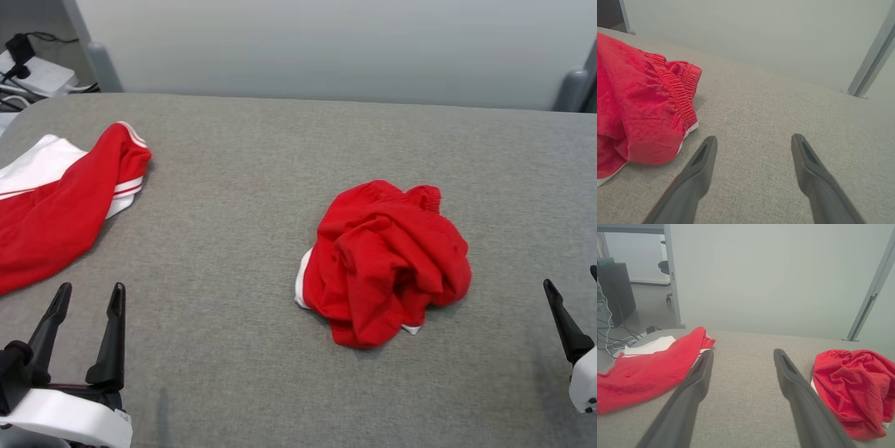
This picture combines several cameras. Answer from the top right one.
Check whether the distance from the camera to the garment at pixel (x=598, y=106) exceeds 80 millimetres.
Yes.

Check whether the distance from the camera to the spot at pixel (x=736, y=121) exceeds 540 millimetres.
No.

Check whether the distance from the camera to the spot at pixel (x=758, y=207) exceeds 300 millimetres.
No.

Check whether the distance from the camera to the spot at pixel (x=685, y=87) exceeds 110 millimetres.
Yes.

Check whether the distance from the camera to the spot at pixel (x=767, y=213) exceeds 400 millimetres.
No.

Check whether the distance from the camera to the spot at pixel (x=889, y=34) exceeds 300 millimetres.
Yes.

